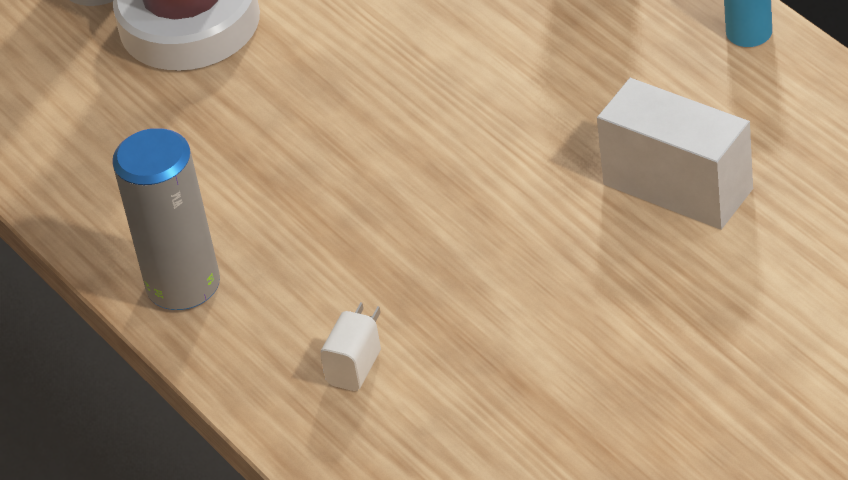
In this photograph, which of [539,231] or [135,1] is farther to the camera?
[135,1]

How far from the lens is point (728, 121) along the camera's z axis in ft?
7.02

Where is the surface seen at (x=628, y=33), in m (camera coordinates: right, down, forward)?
(0.152, -0.154, 2.311)

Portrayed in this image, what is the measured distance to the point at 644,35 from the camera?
230.8 cm

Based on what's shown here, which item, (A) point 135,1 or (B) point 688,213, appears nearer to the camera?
(B) point 688,213

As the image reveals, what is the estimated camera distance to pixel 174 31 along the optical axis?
2.32 metres

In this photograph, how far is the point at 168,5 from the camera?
91.22 inches

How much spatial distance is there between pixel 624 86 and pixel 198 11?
1.148 feet

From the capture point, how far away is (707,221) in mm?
2165

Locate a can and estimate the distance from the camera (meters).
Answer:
(166, 218), 2.098 meters

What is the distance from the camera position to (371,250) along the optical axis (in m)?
2.19

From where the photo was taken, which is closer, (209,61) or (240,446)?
(240,446)

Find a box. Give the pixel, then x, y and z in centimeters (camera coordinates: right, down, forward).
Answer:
(675, 153), at (17.3, -5.9, 213.4)

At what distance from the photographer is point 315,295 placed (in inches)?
85.22

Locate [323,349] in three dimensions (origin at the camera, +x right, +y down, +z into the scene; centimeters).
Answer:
(-6.7, 7.3, 207.9)

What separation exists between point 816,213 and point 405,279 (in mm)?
290

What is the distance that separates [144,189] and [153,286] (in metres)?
0.10

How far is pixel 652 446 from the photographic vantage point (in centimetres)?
203.8

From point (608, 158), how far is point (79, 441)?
0.89 metres
